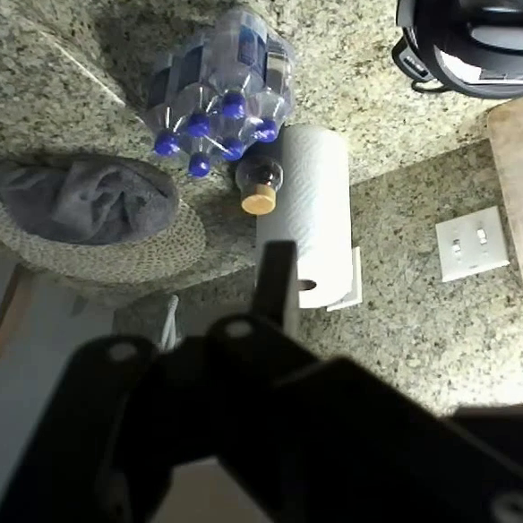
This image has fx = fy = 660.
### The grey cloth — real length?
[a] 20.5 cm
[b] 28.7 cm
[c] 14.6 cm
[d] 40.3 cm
b

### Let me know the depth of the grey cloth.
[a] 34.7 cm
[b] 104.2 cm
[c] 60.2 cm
b

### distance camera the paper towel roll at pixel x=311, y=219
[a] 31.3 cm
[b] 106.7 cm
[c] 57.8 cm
b

